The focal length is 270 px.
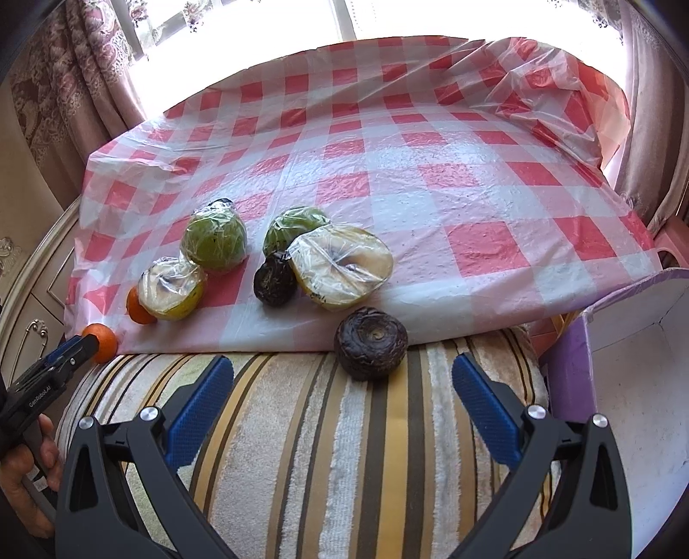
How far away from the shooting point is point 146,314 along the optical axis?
192 mm

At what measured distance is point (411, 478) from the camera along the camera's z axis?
8.8 cm

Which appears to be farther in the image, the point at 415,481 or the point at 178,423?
the point at 415,481

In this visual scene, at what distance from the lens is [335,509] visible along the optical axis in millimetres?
79

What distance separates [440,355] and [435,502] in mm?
88

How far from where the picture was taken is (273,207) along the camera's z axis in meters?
0.276

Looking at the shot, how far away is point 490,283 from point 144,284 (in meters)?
0.269

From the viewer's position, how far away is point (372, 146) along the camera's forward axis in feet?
1.069

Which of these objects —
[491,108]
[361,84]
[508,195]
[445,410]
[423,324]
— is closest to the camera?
[445,410]

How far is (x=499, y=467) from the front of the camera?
85 millimetres

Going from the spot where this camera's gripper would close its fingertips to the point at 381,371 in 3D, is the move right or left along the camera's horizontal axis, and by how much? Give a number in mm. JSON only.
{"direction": "right", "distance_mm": 18}

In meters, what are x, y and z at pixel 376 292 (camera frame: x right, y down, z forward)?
(0.022, 0.006, 0.174)

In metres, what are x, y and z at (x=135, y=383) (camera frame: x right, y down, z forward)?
(-0.159, 0.077, 0.146)

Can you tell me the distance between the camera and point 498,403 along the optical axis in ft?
0.230

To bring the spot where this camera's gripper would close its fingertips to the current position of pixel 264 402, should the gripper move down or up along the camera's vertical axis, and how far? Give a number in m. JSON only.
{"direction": "down", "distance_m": 0.026}

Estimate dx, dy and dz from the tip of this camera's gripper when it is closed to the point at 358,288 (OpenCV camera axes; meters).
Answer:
(0.008, -0.033, 0.024)

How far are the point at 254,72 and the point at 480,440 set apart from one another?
29.18 inches

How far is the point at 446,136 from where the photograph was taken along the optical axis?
1.034ft

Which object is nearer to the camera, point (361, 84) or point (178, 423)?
point (178, 423)

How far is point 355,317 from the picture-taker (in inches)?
5.91

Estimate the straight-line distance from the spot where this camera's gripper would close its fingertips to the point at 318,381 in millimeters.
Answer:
24

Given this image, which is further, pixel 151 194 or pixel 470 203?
pixel 151 194

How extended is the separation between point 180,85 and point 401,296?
2.791ft

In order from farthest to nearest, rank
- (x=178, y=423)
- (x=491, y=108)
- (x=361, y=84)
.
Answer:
(x=361, y=84), (x=491, y=108), (x=178, y=423)

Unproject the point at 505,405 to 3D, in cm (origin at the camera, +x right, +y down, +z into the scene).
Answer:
(5.2, 4.0, 6.7)

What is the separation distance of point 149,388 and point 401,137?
0.406m

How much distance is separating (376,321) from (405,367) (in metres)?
0.031
